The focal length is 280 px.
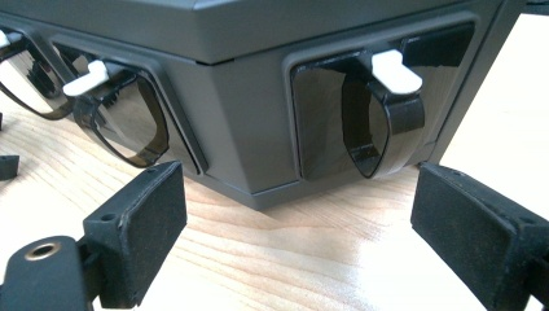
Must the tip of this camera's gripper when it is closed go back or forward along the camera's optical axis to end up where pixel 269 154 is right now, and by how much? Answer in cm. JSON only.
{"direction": "forward", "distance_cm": 3.7}

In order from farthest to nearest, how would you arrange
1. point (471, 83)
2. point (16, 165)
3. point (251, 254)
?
1. point (16, 165)
2. point (251, 254)
3. point (471, 83)

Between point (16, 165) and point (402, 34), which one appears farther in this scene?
point (16, 165)

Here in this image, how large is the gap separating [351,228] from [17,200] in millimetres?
287

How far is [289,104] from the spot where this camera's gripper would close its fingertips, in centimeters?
3.1

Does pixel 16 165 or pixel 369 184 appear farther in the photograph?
pixel 16 165

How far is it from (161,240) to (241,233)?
0.412 ft

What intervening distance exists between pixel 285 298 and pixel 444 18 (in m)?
0.166

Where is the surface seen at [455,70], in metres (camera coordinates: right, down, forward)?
(0.085, -0.040, 0.131)

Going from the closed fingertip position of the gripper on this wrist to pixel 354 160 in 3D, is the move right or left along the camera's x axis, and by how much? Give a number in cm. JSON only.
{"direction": "right", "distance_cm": 3.7}

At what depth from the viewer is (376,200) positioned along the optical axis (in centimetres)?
20.3

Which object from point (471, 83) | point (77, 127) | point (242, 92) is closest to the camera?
point (242, 92)

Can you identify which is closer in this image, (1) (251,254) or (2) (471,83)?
(2) (471,83)

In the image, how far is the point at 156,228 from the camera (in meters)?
0.076

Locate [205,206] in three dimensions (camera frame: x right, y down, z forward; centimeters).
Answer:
(-5.3, 3.9, 21.8)

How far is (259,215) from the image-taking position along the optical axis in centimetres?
20.7

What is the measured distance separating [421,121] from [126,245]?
0.113 metres

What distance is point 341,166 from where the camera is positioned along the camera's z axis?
16.4 cm

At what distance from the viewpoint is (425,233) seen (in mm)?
89

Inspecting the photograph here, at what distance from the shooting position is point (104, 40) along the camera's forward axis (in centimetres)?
13.1

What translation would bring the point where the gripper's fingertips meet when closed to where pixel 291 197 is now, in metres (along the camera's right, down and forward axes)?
(0.003, 0.019, 0.072)

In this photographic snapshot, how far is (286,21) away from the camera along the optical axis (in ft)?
0.325

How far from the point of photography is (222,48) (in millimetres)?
100

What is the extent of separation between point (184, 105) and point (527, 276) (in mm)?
132

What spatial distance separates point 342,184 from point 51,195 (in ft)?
0.821

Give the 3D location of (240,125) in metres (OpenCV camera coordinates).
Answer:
(-0.015, -0.014, 0.129)

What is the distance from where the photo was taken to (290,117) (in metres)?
0.126
